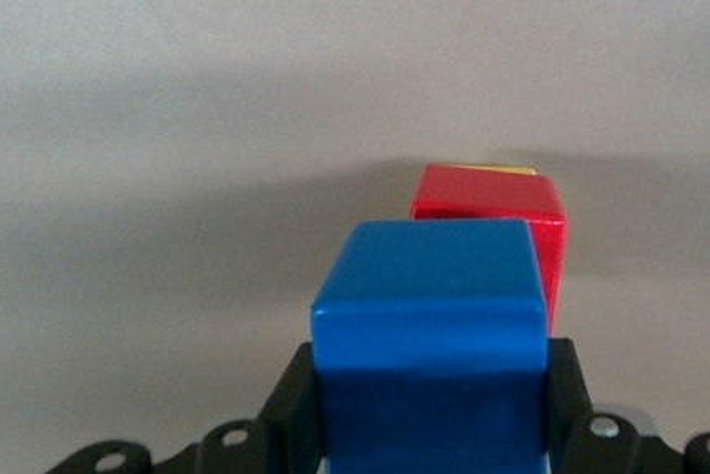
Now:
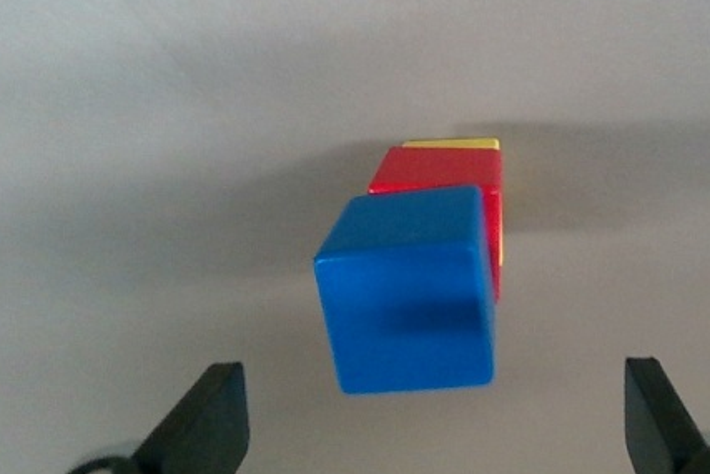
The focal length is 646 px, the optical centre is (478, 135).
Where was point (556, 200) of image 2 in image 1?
[591, 241]
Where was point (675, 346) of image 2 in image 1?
[708, 415]
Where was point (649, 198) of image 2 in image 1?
[693, 247]
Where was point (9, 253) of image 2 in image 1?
out of view
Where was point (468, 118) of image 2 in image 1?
[503, 143]
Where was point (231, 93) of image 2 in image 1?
[242, 94]
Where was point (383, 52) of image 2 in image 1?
[417, 61]
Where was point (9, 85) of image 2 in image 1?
out of view
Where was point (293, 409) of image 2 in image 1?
out of view
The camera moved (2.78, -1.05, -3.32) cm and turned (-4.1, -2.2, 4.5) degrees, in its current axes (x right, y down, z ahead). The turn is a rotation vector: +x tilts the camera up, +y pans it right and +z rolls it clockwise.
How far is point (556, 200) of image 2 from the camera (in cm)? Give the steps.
Match in image 1: (591, 241)
Lens distortion: small
Corrected for the turn = (591, 241) rotated by (4.1, 2.2, -4.5) degrees = (622, 185)
Disparity in x = 622 - 556 = 66 px
Pixels from centre = 622 - 478 = 144 px
Depth = (focal length * move right - pixels from centre * move ahead) / disparity = (646 * 2.78 - 144 * (-3.32)) / 66 = (1795.88 - (-478.08)) / 66 = 2273.96 / 66 = 34.5 cm
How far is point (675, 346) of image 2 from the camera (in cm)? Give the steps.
Match in image 1: (708, 415)
Lens distortion: small
Corrected for the turn = (708, 415) rotated by (4.1, 2.2, -4.5) degrees = (749, 346)
Disparity in x = 749 - 675 = 74 px
Pixels from centre = 749 - 478 = 271 px
Depth = (focal length * move right - pixels from centre * move ahead) / disparity = (646 * 2.78 - 271 * (-3.32)) / 74 = (1795.88 - (-899.72)) / 74 = 2695.6 / 74 = 36.4 cm
